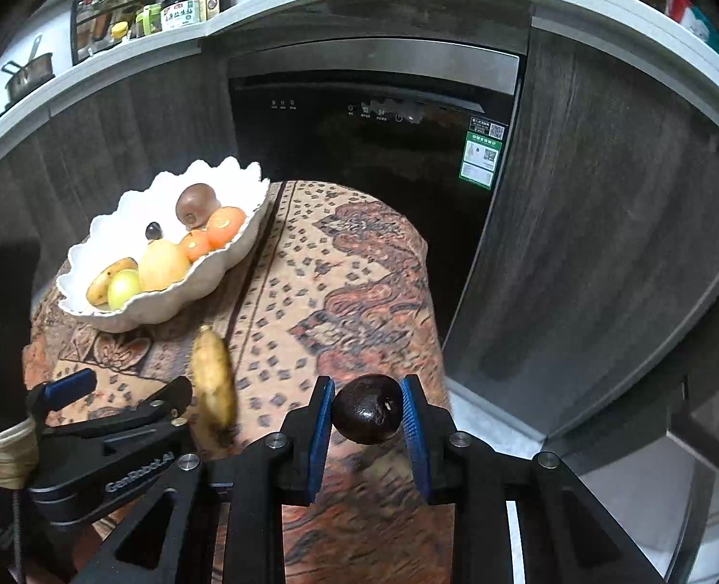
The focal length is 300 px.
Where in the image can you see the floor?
(602,493)

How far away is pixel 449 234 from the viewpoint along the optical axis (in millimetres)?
414

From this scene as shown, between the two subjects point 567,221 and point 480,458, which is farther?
point 567,221

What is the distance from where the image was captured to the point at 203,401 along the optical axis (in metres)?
0.173

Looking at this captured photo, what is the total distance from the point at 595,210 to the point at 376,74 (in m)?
0.322

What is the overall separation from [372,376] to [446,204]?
13.12 inches

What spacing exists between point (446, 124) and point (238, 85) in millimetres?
474

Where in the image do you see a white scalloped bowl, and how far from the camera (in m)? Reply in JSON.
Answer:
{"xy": [169, 306], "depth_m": 0.212}

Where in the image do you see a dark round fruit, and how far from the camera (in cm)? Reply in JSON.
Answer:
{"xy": [368, 409], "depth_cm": 10.4}

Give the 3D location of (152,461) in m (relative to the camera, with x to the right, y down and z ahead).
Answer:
(-0.086, 0.069, 0.085)

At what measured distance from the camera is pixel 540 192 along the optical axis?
0.936ft

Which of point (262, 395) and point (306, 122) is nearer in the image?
point (262, 395)

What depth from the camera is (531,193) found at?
0.294m

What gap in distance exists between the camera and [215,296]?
10.74 inches

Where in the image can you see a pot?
(32, 78)

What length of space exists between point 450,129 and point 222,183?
0.999 ft

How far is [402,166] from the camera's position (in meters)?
0.393

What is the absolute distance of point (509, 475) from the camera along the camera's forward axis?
0.197 feet

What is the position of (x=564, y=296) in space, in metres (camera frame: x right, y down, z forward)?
(0.280, 0.003, 0.336)

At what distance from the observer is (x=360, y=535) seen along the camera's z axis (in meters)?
0.131

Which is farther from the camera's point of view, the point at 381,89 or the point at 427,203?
the point at 427,203

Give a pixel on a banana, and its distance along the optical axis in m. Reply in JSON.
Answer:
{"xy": [213, 378], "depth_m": 0.184}

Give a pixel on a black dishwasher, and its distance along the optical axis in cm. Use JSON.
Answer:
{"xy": [376, 134], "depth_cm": 38.5}
